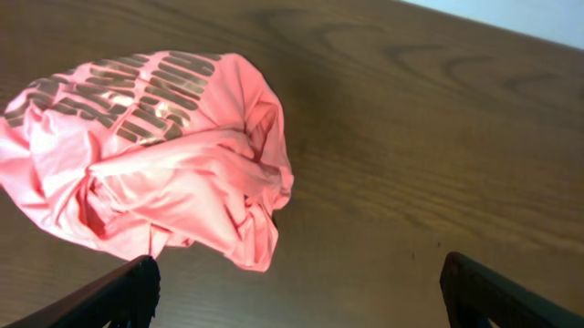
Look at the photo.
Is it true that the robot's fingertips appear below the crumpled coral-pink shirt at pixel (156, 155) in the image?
Yes.
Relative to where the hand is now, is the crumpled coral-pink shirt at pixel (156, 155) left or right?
Left.
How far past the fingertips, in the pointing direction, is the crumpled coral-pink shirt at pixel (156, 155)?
The crumpled coral-pink shirt at pixel (156, 155) is 208 mm ahead.
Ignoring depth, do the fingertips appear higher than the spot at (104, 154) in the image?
No.
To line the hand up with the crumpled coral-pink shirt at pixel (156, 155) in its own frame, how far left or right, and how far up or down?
The sideways and vertical offset from the gripper's axis to the crumpled coral-pink shirt at pixel (156, 155) is 143 mm left and 54 mm down.
